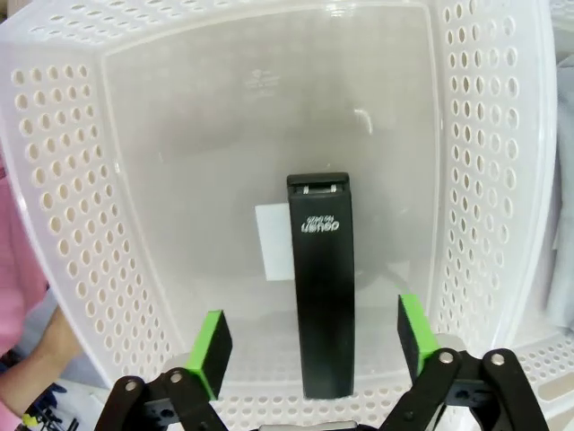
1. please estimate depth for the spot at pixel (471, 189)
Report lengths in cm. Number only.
14.2
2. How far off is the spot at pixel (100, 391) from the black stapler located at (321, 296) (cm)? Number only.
235.2
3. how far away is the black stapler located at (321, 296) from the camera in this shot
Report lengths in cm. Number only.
15.0
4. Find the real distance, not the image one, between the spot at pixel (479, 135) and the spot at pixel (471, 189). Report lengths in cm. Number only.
2.8
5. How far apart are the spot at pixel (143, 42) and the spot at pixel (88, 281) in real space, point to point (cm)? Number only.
13.0
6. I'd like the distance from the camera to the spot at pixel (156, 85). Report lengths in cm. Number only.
15.5
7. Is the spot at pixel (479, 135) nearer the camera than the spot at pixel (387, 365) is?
Yes
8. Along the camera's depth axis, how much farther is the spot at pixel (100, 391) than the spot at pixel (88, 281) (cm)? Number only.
160.7
